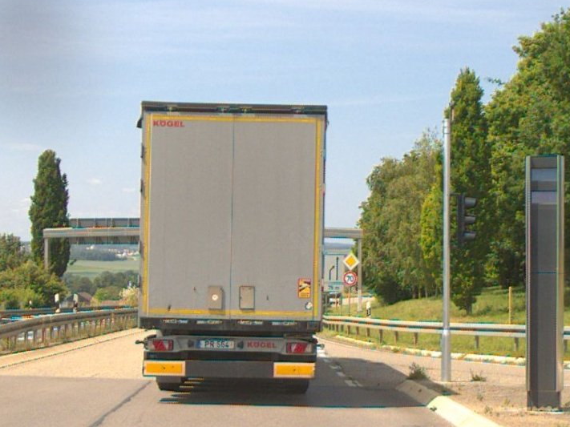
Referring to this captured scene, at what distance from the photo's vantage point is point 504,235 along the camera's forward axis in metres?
60.0

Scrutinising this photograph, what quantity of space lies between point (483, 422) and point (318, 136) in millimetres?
6202

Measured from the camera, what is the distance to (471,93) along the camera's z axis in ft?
180

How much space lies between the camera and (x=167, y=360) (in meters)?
17.6

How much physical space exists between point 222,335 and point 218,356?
2323mm

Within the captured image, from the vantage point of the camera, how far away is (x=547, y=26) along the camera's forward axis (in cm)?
5804

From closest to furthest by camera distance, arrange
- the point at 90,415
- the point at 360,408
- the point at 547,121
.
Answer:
the point at 90,415, the point at 360,408, the point at 547,121

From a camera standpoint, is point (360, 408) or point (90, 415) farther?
point (360, 408)

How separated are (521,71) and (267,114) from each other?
1655 inches

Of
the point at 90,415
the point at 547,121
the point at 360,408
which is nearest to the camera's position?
the point at 90,415

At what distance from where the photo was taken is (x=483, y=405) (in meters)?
16.6

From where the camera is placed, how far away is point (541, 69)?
2025 inches

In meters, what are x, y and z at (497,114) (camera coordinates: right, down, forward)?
(9.38, -4.13, 57.84)

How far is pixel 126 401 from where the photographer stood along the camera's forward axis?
17.6 metres

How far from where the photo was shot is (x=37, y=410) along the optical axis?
1611 cm

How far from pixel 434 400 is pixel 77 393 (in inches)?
208

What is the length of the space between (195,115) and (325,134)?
1757mm

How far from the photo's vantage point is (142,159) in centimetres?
1716

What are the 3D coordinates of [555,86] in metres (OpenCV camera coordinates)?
(10.53, -4.69, 50.98)

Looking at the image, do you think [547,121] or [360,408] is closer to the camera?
[360,408]

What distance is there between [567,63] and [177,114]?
36.0 metres

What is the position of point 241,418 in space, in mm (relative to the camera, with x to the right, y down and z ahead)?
(-536, 2415, 15882)
